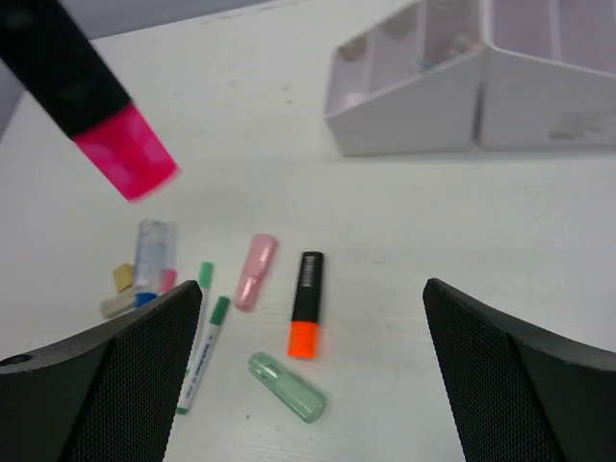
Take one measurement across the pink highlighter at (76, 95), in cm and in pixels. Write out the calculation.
Physical size ≈ 2.6 cm
Opposite edges: (51, 116), (110, 70)
Size in the image = √((110 − 51)² + (116 − 70)²) = 75 px
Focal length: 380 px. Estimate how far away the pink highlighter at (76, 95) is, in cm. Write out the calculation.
Depth = focal length × physical size ÷ size in the image = 380 × 2.6 ÷ 75 = 13.2 cm
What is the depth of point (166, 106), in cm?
57.1
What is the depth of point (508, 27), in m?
0.285
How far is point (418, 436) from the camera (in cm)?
30.8
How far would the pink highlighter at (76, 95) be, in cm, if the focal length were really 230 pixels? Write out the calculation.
Depth = focal length × physical size ÷ size in the image = 230 × 2.6 ÷ 75 = 8.0 cm
